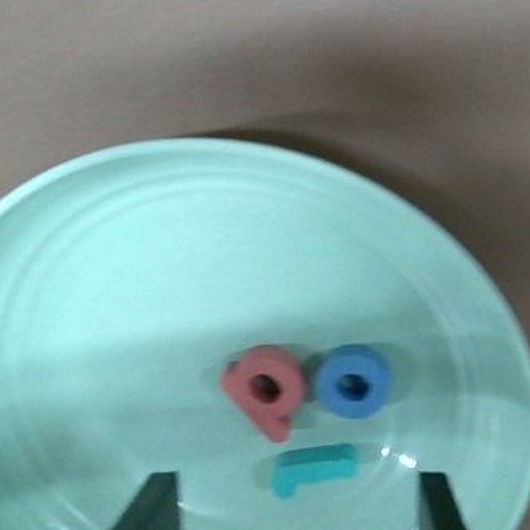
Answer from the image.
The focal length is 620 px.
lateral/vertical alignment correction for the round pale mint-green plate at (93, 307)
left by 6.9 cm; up by 4.6 cm
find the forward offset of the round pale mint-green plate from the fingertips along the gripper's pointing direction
approx. 3.9 cm
